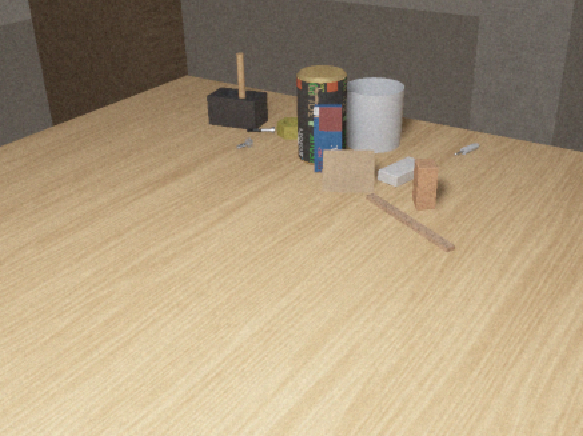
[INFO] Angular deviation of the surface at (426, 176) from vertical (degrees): 0
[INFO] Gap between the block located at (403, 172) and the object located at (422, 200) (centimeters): 3.6
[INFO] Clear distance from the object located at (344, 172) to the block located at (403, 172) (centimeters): 0.6
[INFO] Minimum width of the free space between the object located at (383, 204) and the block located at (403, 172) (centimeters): 3.9
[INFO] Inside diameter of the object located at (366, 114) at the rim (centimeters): 7.9
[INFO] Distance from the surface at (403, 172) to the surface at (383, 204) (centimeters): 7.6
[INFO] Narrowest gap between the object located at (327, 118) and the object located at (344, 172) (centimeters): 0.7
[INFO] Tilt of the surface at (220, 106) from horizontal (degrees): 90
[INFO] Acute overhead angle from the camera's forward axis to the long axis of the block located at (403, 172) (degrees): 48
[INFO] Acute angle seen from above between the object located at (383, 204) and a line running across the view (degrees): 60
